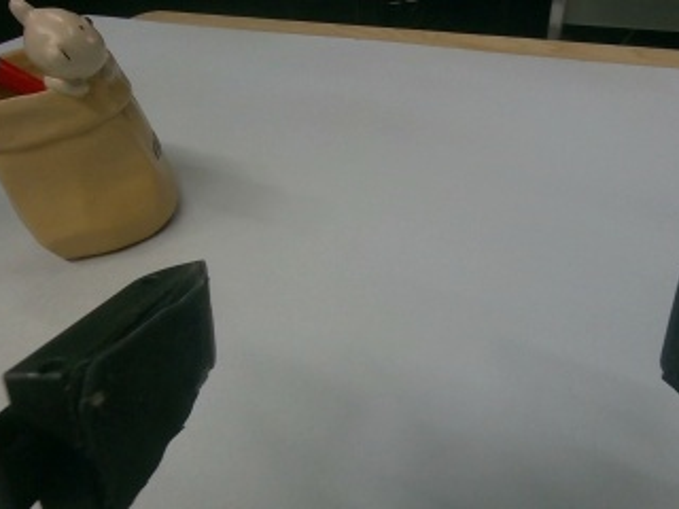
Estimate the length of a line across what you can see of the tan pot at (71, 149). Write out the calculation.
Real span ≈ 6.6 cm
Edge pixels: (4, 189), (134, 102)
Apparent span = √((134 − 4)² + (189 − 102)²) = 156 px
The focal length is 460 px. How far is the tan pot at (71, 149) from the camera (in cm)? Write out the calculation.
Distance = focal length × real span / apparent span = 460 × 6.6 / 156 = 19.5 cm
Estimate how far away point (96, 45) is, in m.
0.177
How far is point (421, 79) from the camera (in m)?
0.350
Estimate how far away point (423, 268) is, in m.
0.202
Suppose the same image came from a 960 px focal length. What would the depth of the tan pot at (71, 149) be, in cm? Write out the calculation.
Distance = focal length × real span / apparent span = 960 × 6.6 / 156 = 40.6 cm
